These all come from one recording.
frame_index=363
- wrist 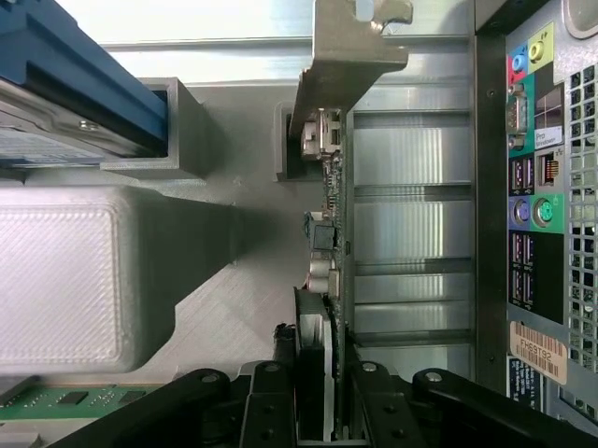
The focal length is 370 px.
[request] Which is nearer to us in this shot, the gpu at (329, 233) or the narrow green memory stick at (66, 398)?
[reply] The gpu
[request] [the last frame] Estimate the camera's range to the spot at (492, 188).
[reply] 18.0 centimetres
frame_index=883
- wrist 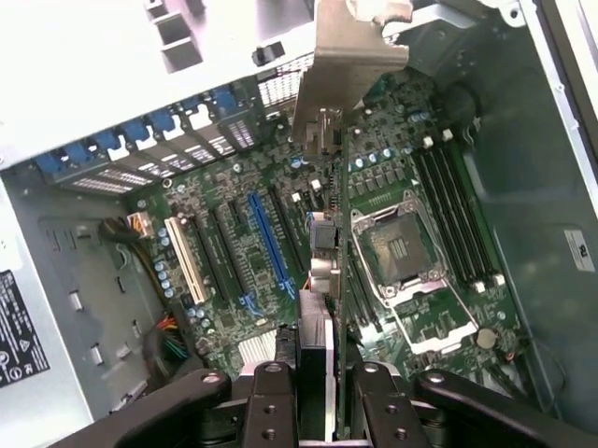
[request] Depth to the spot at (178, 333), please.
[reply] 34.0 centimetres
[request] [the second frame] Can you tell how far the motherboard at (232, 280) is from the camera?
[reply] 36.1 centimetres
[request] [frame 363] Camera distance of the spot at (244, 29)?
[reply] 19.4 centimetres
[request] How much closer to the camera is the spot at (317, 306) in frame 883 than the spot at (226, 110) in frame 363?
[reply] 5.2 centimetres
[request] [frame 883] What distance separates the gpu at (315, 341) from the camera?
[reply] 12.0 centimetres
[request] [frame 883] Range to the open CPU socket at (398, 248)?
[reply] 36.0 centimetres
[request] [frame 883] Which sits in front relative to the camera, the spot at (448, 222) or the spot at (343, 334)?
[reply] The spot at (343, 334)
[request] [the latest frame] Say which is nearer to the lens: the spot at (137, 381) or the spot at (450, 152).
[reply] The spot at (137, 381)
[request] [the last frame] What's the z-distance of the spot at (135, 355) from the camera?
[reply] 28.8 centimetres
